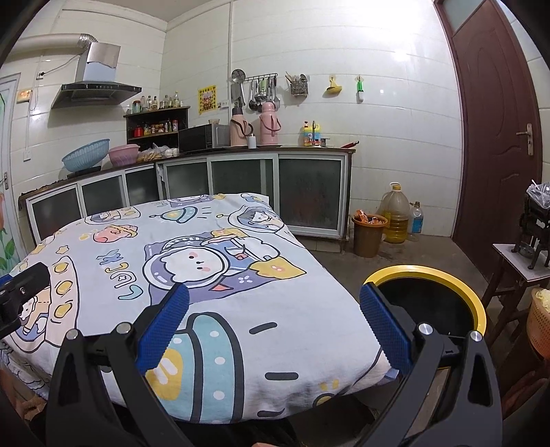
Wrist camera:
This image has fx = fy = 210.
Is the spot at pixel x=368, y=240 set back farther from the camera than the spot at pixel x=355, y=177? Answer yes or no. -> no
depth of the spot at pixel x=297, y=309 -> 0.24 m
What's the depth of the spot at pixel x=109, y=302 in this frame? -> 0.23 m
